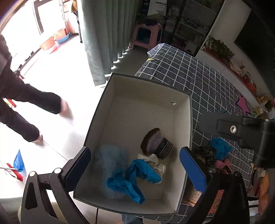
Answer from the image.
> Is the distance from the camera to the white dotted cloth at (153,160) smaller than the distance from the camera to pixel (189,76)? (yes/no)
yes
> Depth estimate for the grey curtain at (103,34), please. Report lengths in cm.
approx. 62 centimeters
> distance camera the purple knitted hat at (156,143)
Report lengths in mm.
approx. 232 millimeters
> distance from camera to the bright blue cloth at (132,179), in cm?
approx. 17 centimeters
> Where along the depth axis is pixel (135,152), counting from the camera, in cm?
approx. 25 centimeters
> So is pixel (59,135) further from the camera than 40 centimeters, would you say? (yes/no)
yes
